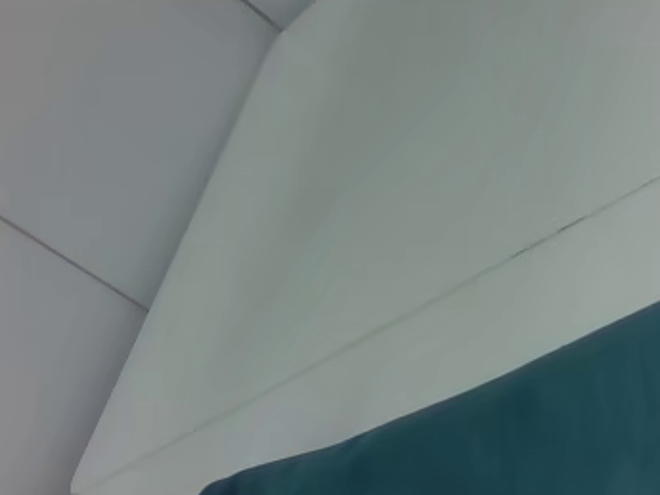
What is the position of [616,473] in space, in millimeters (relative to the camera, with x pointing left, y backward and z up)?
(-97, -388, -76)

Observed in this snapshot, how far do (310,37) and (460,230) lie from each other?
60.8 cm

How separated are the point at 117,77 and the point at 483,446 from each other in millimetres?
792

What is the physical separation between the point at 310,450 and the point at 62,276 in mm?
519

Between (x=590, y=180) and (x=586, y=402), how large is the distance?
13.5cm

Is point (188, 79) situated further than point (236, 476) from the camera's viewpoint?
Yes

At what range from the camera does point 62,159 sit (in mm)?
1106

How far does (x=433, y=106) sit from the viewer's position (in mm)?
760

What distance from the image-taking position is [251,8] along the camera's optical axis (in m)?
1.29

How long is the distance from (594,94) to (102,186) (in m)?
0.65

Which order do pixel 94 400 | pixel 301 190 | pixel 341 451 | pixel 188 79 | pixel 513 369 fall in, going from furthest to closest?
pixel 188 79 > pixel 94 400 > pixel 301 190 > pixel 341 451 > pixel 513 369

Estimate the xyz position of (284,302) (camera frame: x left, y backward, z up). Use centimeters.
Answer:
(3.1, -78.6, -3.8)

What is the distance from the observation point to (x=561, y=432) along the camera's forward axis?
0.43 metres

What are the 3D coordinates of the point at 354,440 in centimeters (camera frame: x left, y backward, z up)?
(-1.2, -56.6, -9.5)

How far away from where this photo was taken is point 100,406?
3.418 ft

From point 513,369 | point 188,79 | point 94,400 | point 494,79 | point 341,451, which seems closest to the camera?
point 513,369

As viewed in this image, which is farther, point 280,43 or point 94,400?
point 280,43

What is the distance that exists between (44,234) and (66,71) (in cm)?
17.1

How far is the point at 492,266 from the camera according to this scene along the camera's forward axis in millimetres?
557

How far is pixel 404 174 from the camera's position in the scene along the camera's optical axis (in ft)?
2.39

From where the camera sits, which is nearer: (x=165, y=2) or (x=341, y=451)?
(x=341, y=451)

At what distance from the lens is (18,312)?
103.3 cm

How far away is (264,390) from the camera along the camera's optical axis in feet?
2.36
